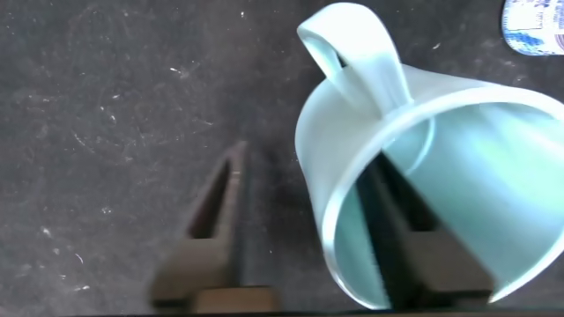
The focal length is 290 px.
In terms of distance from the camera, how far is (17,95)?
14.2cm

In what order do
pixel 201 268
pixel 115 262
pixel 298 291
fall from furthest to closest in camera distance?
pixel 298 291 > pixel 115 262 > pixel 201 268

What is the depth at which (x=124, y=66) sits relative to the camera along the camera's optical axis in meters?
0.142

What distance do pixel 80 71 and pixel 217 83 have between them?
2.65 inches

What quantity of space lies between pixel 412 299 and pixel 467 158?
0.236 feet

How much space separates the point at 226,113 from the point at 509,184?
128 mm

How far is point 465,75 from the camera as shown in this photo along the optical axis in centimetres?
15.9

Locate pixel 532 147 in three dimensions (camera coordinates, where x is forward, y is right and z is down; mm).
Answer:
(88, 80, -3)

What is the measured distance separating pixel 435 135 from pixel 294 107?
0.236 ft

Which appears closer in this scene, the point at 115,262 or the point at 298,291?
the point at 115,262

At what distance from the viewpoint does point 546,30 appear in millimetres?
130

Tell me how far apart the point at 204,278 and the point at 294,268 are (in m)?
0.144

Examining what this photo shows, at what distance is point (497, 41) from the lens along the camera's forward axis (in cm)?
15.3

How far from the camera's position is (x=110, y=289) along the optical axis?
200 millimetres

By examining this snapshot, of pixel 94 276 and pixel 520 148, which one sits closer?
pixel 520 148

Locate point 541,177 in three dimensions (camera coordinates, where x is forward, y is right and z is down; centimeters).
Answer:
(8.8, 8.2, 0.6)

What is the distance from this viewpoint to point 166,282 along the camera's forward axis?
7.5cm

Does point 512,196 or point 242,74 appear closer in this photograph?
point 512,196

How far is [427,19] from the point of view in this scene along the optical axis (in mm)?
145

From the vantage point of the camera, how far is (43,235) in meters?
0.177

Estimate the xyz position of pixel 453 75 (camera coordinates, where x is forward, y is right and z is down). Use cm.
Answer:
(15.8, 9.9, -4.6)

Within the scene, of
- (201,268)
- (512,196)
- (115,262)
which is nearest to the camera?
(201,268)

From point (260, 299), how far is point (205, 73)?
115 mm
